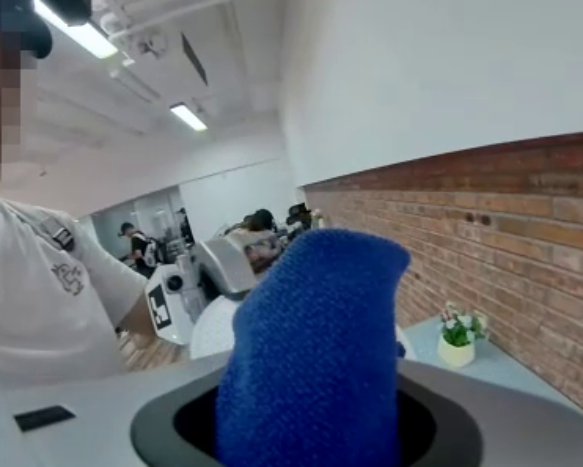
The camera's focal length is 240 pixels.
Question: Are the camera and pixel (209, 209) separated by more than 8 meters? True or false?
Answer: False

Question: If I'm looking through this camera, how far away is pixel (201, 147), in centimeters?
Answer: 456.0

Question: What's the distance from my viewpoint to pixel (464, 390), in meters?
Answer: 0.057

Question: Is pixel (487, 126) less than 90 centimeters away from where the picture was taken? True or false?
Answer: True

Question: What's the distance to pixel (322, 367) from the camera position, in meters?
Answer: 0.060

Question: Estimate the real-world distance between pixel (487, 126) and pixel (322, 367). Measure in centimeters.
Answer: 56.7

